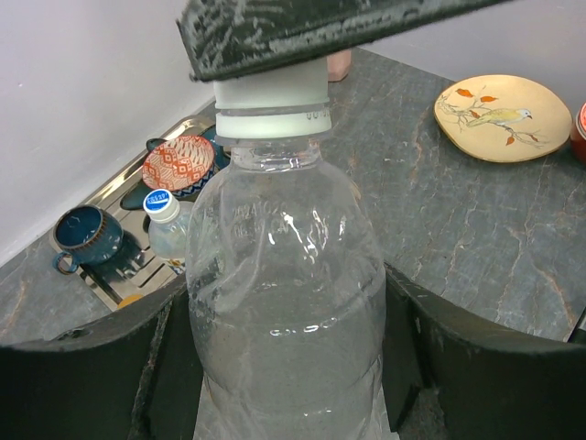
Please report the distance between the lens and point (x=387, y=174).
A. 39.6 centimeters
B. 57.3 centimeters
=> B. 57.3 centimeters
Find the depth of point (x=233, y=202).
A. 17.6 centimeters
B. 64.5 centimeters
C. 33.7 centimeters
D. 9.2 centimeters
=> D. 9.2 centimeters
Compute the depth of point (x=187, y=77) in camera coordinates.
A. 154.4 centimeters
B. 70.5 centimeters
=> B. 70.5 centimeters
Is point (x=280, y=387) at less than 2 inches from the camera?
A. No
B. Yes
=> A. No
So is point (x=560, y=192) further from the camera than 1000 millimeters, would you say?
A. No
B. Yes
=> A. No
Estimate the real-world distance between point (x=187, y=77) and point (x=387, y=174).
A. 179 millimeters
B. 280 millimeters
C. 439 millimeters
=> C. 439 millimeters
